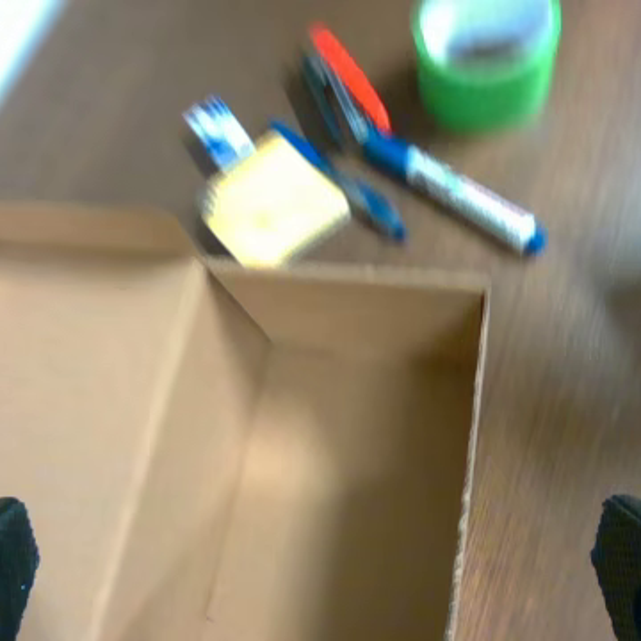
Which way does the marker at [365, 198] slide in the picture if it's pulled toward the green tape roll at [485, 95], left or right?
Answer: right
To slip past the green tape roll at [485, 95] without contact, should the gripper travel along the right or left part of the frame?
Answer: left
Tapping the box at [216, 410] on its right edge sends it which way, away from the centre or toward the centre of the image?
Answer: away from the centre
